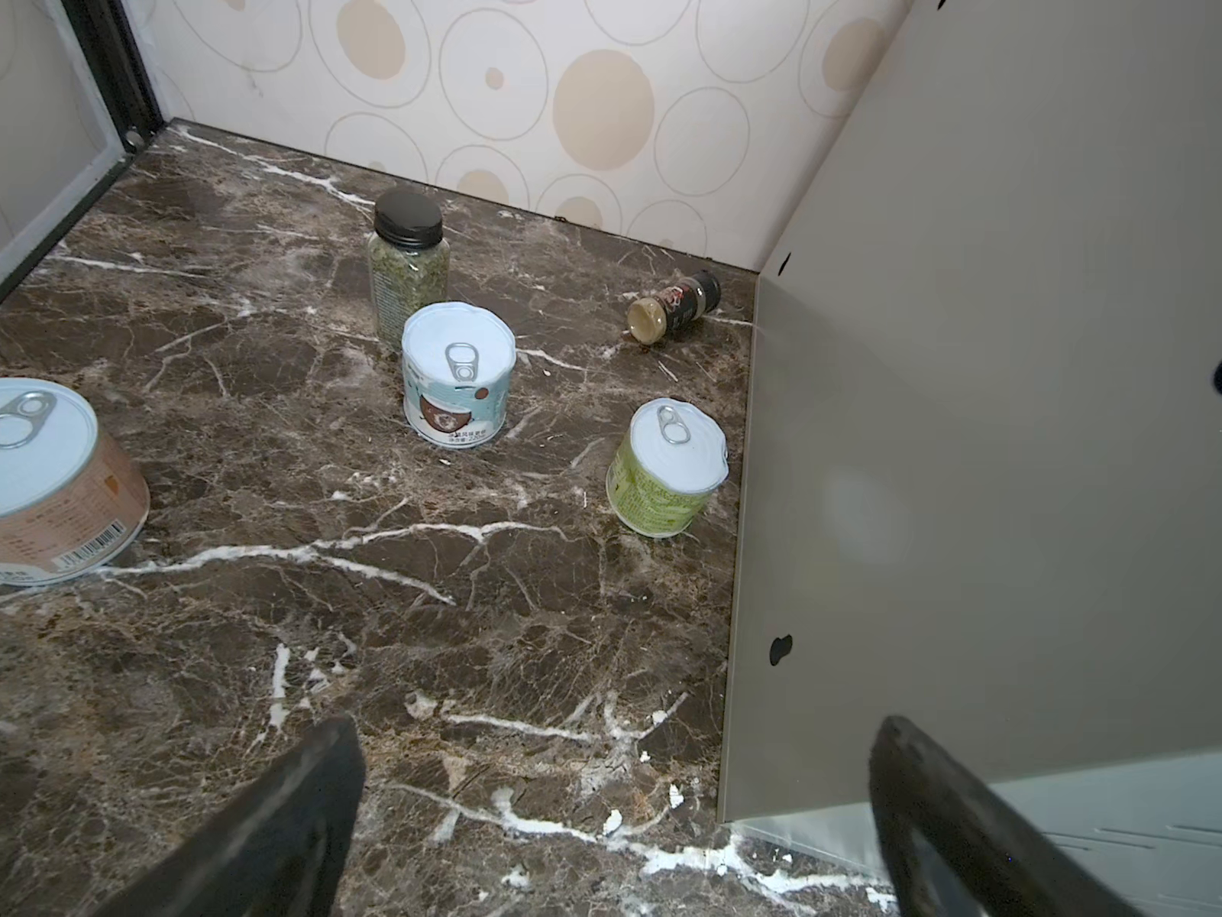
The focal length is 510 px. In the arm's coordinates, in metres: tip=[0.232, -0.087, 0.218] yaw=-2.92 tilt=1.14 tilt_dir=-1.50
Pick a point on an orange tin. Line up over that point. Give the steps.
Orange tin: at (13, 484)
Going straight down, the gripper lands at: (480, 836)
Offset right in the image: about -0.228 m
Offset up in the image: about 0.118 m
Image right, in the arm's axes = (cos(yaw), sin(yaw)) = (cos(-2.92), sin(-2.92)) = (-0.976, -0.220)
Image up, in the arm's axes = (-sin(yaw), cos(yaw)) = (0.220, -0.976)
Move = offset right * image right + offset up * image up = -0.228 * (-0.976, -0.220) + 0.118 * (0.220, -0.976) = (0.248, -0.065) m
Target = tip + move = (0.232, -0.087) + (0.248, -0.065) = (0.480, -0.152) m
Length of the move = sqrt(0.248^2 + (-0.065)^2) = 0.256 m
Lined up to begin with (within 0.02 m)? 0.256 >= 0.02, so no
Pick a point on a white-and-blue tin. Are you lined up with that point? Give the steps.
White-and-blue tin: at (459, 382)
Going straight down, the gripper lands at: (480, 836)
Offset right in the image: about -0.051 m
Offset up in the image: about 0.221 m
Image right, in the arm's axes = (cos(yaw), sin(yaw)) = (cos(-2.92), sin(-2.92)) = (-0.976, -0.220)
Image up, in the arm's axes = (-sin(yaw), cos(yaw)) = (0.220, -0.976)
Move = offset right * image right + offset up * image up = -0.051 * (-0.976, -0.220) + 0.221 * (0.220, -0.976) = (0.098, -0.204) m
Target = tip + move = (0.232, -0.087) + (0.098, -0.204) = (0.330, -0.291) m
Length of the move = sqrt(0.098^2 + (-0.204)^2) = 0.226 m
Lined up (within 0.02 m)? 0.226 >= 0.02, so no
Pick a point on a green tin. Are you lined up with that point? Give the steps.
Green tin: at (667, 468)
Going straight down, the gripper lands at: (480, 836)
Offset right in the image: about 0.089 m
Offset up in the image: about 0.187 m
Image right, in the arm's axes = (cos(yaw), sin(yaw)) = (cos(-2.92), sin(-2.92)) = (-0.976, -0.220)
Image up, in the arm's axes = (-sin(yaw), cos(yaw)) = (0.220, -0.976)
Move = offset right * image right + offset up * image up = 0.089 * (-0.976, -0.220) + 0.187 * (0.220, -0.976) = (-0.046, -0.202) m
Target = tip + move = (0.232, -0.087) + (-0.046, -0.202) = (0.186, -0.289) m
Length of the move = sqrt((-0.046)^2 + (-0.202)^2) = 0.207 m
Lined up (within 0.02 m)? 0.207 >= 0.02, so no
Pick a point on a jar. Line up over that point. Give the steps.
Jar: at (408, 255)
Going straight down, the gripper lands at: (480, 836)
Offset right in the image: about -0.098 m
Offset up in the image: about 0.294 m
Image right, in the arm's axes = (cos(yaw), sin(yaw)) = (cos(-2.92), sin(-2.92)) = (-0.976, -0.220)
Image up, in the arm's axes = (-sin(yaw), cos(yaw)) = (0.220, -0.976)
Move = offset right * image right + offset up * image up = -0.098 * (-0.976, -0.220) + 0.294 * (0.220, -0.976) = (0.160, -0.265) m
Target = tip + move = (0.232, -0.087) + (0.160, -0.265) = (0.392, -0.352) m
Length of the move = sqrt(0.160^2 + (-0.265)^2) = 0.310 m
Lined up to begin with (within 0.02 m)? 0.310 >= 0.02, so no
